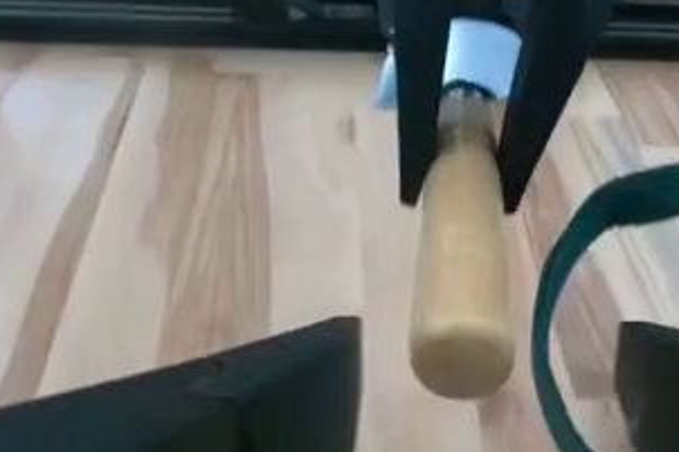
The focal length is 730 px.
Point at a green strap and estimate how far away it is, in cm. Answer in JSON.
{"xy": [664, 192], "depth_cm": 19.5}
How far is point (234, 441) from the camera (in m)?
0.060
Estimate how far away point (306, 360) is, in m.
0.079
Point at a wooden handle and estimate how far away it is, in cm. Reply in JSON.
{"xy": [459, 342], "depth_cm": 11.3}
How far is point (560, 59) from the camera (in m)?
0.160
